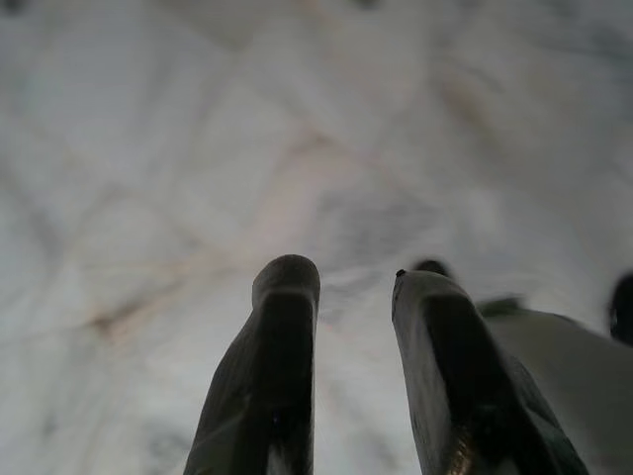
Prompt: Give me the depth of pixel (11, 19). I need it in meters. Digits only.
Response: 0.808

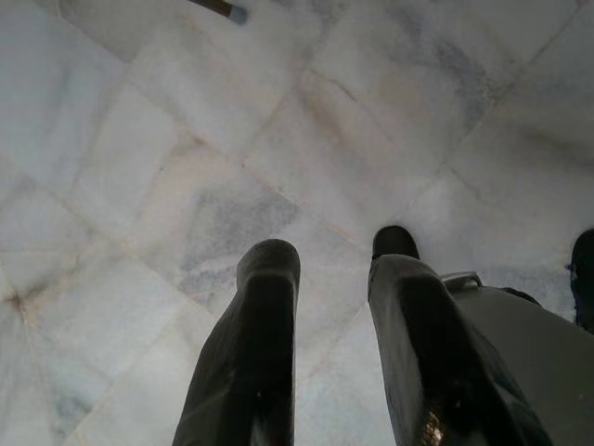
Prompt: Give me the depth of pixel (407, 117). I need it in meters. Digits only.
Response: 0.619

